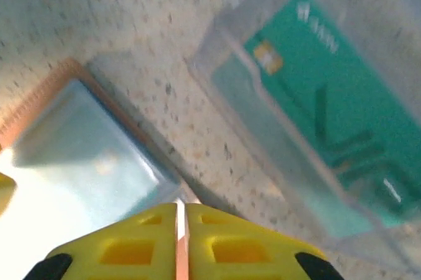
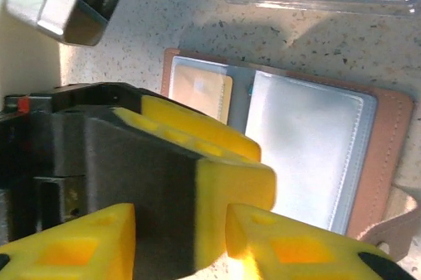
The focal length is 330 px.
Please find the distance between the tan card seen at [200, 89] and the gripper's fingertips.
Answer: 127 mm
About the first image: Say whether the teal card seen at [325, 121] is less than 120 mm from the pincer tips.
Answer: Yes
